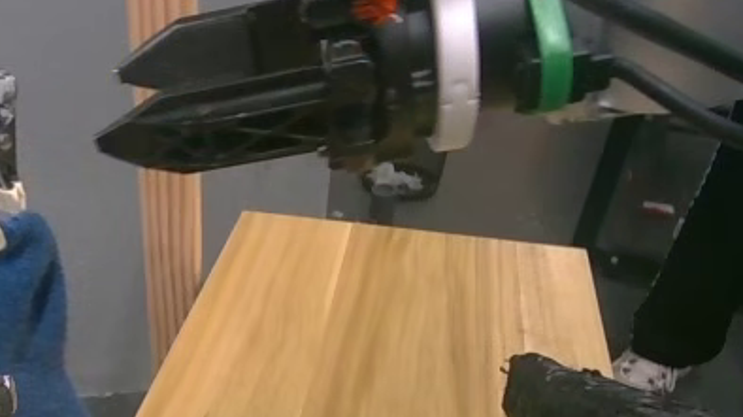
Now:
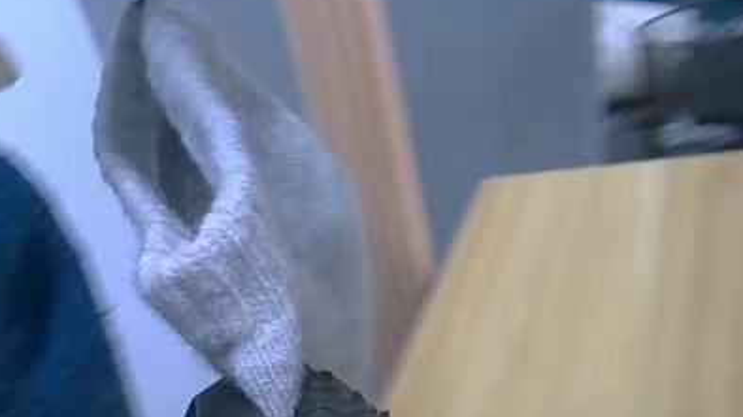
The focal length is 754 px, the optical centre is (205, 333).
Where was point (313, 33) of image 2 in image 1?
hidden
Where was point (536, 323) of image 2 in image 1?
[263, 321]
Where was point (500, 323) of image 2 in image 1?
[241, 317]
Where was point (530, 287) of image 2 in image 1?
[262, 296]
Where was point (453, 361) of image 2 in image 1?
[210, 338]
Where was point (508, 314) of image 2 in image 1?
[247, 312]
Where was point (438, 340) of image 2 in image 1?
[201, 323]
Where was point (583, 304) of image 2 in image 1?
[292, 312]
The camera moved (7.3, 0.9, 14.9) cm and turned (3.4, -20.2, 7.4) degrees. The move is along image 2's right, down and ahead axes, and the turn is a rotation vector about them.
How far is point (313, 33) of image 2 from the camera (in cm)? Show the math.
Match in image 1: hidden, so can't triangulate
Depth ≈ 33.3 cm
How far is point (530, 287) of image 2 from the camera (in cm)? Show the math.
Match in image 1: (262, 296)
Lens distortion: small
Without the rotation = (262, 296) rotated by (-3.4, 20.2, -7.4) degrees = (545, 314)
Disparity in y = 314 - 287 = 27 px
Pixels from centre = 314 - 333 = -19 px
Depth = (focal length · move down - pixels from centre · move ahead) / disparity = (754 · 0.9 - (-19) · 14.9) / 27 = (678.6 - (-283.1)) / 27 = 961.7 / 27 = 35.6 cm
